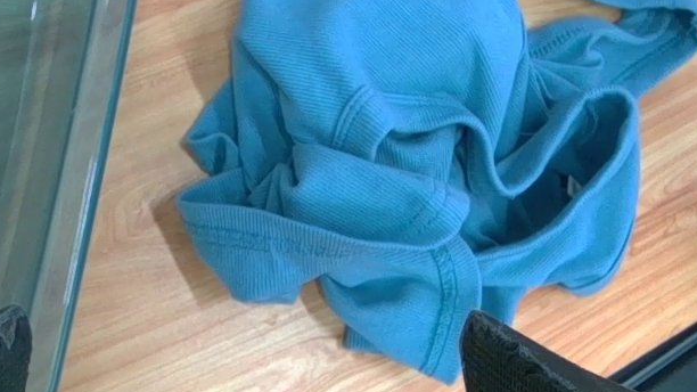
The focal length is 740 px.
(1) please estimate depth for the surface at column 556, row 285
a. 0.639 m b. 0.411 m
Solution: b
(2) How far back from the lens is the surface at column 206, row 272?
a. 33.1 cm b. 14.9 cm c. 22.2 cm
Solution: a
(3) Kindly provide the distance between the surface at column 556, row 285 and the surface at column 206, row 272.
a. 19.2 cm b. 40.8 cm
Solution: a
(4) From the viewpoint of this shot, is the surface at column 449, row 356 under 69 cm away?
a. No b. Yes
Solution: b
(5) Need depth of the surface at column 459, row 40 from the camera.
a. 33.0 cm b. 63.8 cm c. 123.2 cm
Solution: a
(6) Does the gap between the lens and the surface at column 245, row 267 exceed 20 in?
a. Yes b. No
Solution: b
